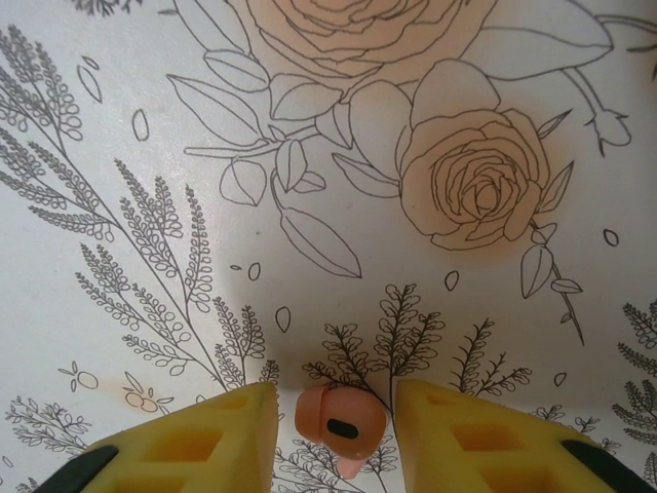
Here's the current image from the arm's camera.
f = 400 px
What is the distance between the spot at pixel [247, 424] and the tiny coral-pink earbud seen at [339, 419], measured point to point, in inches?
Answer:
1.0 inches
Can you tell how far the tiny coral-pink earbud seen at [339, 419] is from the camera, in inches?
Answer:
3.4 inches
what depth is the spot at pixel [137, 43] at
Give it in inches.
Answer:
2.6 inches
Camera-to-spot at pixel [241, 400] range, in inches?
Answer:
3.2 inches
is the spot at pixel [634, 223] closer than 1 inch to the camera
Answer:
No
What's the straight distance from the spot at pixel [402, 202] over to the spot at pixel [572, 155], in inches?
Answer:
1.2 inches
